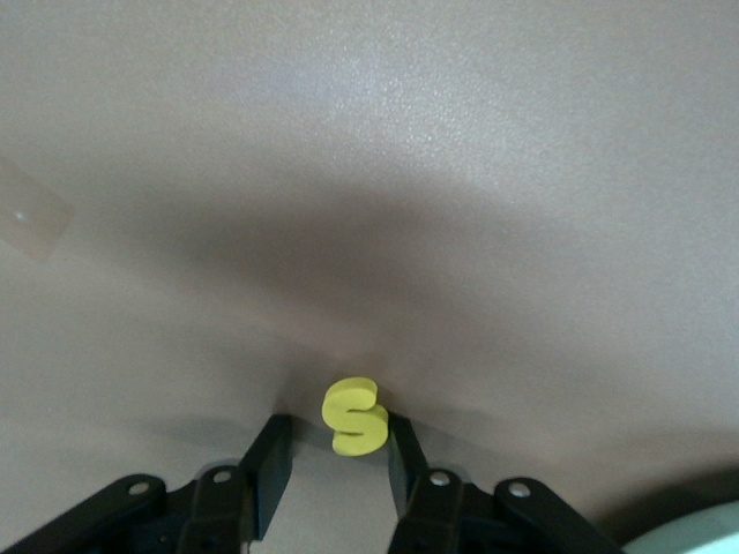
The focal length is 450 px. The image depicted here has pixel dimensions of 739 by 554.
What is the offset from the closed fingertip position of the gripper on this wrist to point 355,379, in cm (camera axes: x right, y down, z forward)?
(0.5, -2.6, -1.3)

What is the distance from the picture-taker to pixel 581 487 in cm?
15.9

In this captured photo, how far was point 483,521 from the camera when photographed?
4.11 inches

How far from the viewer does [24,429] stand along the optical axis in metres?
0.16

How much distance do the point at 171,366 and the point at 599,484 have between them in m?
0.16

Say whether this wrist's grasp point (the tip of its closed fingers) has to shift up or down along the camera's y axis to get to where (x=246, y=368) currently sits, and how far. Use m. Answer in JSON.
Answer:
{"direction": "up", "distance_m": 0.029}

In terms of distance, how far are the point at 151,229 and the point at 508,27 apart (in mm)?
122

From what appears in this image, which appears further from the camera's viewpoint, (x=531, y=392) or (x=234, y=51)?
(x=531, y=392)

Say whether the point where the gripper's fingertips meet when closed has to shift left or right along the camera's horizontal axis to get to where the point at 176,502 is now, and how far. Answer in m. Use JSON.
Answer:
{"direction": "left", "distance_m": 0.039}

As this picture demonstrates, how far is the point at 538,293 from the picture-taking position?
5.63 inches

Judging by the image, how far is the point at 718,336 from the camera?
0.14 m

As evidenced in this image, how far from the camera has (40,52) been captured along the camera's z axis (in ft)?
0.42

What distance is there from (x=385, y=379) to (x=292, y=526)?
6.9 cm

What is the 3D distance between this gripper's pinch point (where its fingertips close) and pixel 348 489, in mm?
17

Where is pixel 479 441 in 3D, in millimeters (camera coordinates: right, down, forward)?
(37, 57, 156)

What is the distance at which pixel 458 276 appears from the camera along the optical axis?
5.59 inches

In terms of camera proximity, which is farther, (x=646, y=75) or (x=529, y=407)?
(x=529, y=407)

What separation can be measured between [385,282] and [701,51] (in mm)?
112

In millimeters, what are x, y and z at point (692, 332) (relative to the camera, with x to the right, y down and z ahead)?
(105, 18, 145)

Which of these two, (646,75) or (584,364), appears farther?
(584,364)

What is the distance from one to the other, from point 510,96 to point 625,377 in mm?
99

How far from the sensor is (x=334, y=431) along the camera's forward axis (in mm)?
156

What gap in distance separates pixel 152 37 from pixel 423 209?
0.09 metres

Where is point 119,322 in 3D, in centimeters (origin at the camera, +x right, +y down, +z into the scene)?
(-8.4, 1.5, 14.7)

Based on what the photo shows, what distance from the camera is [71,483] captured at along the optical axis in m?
0.16
